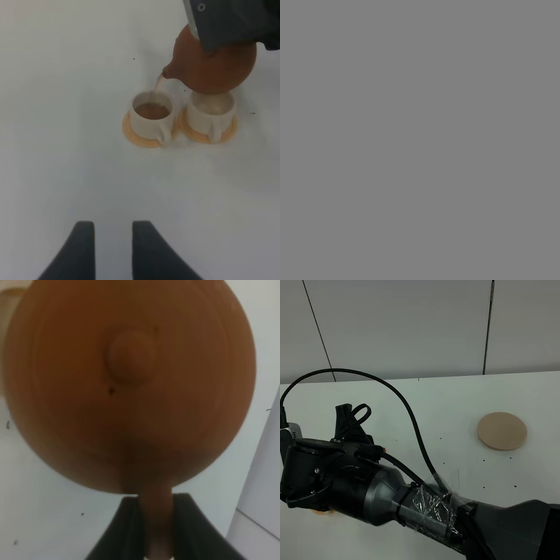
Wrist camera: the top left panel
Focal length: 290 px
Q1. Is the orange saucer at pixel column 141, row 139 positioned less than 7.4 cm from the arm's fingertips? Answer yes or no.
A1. no

